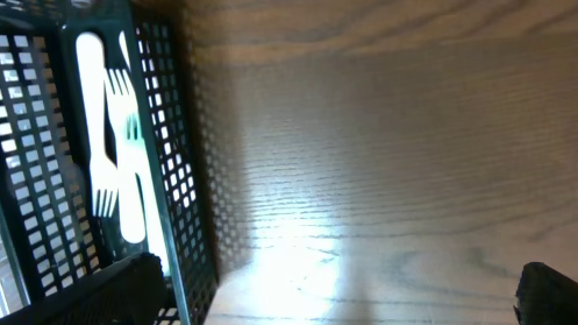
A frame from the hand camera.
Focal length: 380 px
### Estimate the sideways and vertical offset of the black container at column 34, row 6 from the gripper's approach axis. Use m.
Left: 0.208 m / up: 0.053 m.

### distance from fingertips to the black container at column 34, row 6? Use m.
0.293 m.

